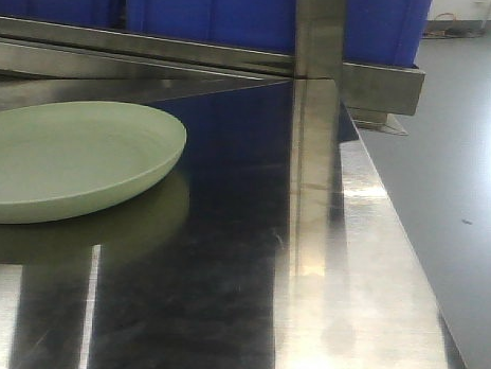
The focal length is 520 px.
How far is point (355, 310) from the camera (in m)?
0.28
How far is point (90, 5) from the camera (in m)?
0.86
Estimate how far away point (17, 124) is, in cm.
52.1
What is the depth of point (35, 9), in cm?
86.0
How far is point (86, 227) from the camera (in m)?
0.38
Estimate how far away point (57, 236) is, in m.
0.37
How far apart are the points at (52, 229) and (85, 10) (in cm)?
58.5
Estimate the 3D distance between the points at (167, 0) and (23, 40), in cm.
22.4
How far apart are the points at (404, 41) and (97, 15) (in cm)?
49.6
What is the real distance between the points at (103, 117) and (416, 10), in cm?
50.9
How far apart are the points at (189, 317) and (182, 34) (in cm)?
60.2
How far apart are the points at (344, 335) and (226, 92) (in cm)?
57.3
